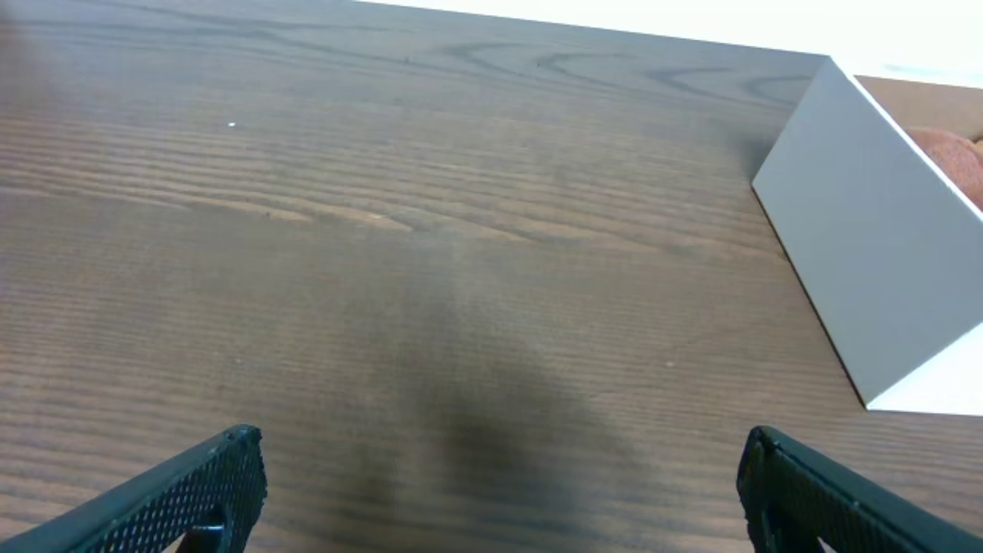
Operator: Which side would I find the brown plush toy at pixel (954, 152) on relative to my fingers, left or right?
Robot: With the gripper as reference, the brown plush toy at pixel (954, 152) sits to the right.
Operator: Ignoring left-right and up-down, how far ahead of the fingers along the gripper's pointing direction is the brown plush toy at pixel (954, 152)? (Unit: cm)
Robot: Along the gripper's pointing direction, the brown plush toy at pixel (954, 152) lies ahead of the fingertips by 18.4 cm.
